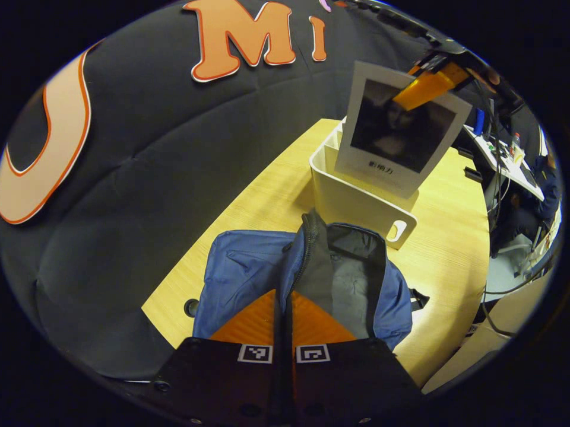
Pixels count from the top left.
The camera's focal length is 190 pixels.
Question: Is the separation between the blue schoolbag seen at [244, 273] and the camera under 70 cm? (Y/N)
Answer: Y.

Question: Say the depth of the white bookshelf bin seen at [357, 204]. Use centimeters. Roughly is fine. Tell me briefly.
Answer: In camera coordinates, the white bookshelf bin seen at [357, 204] has a depth of 36 cm.

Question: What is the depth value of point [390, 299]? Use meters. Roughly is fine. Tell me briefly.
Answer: The distance between the lens and point [390, 299] is 0.30 m.

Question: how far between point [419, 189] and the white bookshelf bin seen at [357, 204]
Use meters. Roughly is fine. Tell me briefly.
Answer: The distance separating point [419, 189] and the white bookshelf bin seen at [357, 204] is roughly 0.33 m.

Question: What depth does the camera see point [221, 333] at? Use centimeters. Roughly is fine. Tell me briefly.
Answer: Point [221, 333] sits 8 cm from the camera.

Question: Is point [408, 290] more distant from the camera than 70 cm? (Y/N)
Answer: N.

